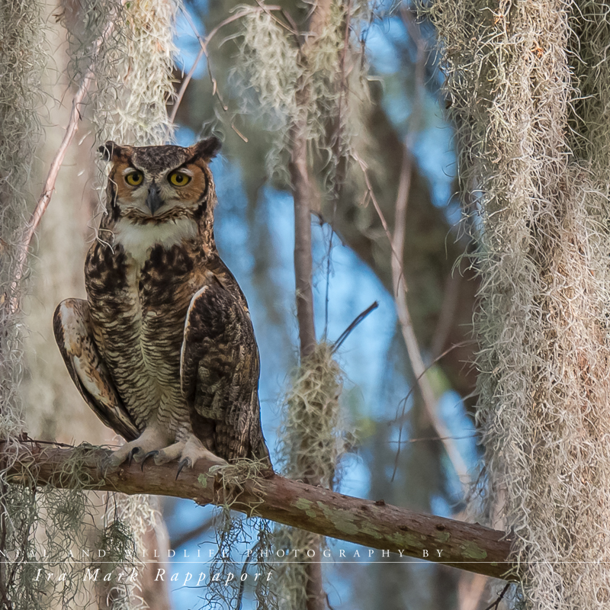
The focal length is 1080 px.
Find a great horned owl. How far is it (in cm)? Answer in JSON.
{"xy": [163, 316], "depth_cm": 139.1}
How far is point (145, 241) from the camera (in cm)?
139.9
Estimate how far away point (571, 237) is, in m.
1.23
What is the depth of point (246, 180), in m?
2.03
